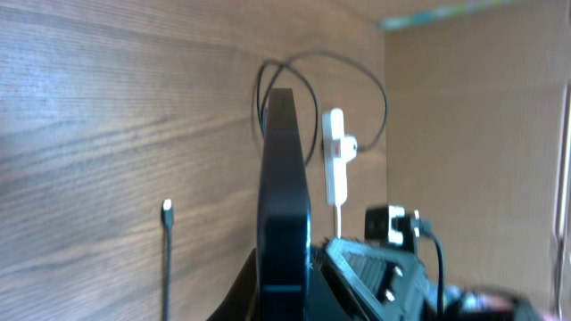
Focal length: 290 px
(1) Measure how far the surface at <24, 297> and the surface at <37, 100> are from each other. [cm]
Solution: about 17.3 cm
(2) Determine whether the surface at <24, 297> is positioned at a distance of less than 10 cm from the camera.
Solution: nope
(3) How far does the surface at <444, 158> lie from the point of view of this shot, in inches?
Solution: about 34.9 in
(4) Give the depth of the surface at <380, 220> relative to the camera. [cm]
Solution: about 33.0 cm
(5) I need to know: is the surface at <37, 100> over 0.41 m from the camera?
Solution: nope
